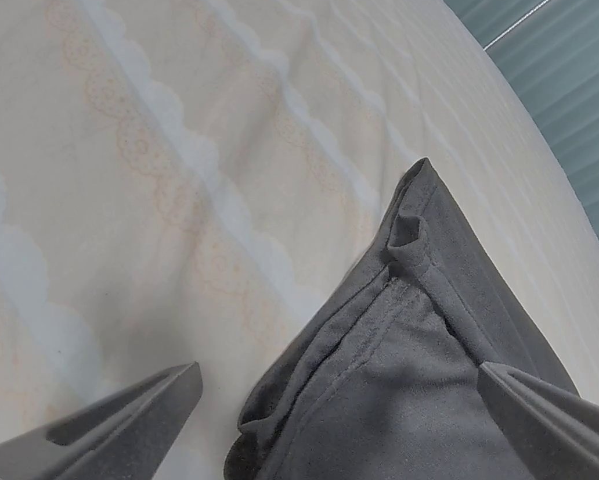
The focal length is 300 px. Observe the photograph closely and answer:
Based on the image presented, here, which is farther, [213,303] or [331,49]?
[331,49]

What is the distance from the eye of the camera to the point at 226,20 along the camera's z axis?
0.16 meters

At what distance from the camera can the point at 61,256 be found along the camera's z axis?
0.08m

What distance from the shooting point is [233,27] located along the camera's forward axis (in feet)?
0.53

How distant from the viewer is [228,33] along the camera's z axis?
15.8 centimetres

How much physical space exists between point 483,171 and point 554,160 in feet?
2.74

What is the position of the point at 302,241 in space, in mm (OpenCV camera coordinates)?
(1, 1, 136)

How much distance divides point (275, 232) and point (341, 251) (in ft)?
0.12

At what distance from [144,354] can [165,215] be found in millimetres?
48

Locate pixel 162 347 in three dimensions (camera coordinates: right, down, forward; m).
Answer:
(-0.044, 0.034, 0.092)

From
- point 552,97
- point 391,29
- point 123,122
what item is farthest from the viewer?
point 552,97

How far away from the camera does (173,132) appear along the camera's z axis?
119 mm

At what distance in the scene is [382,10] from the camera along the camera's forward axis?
0.35 meters

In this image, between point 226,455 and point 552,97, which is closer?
point 226,455

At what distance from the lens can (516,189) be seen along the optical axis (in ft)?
1.16

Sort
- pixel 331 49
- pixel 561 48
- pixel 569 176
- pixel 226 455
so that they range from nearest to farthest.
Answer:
pixel 226 455 → pixel 331 49 → pixel 561 48 → pixel 569 176

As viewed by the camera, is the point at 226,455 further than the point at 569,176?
No

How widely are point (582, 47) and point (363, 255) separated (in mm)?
1627

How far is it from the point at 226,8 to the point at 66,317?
197 mm

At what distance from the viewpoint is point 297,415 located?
4.05 inches

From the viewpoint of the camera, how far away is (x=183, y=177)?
0.12m

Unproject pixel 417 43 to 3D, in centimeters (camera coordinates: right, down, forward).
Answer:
(16.5, -28.5, 36.4)
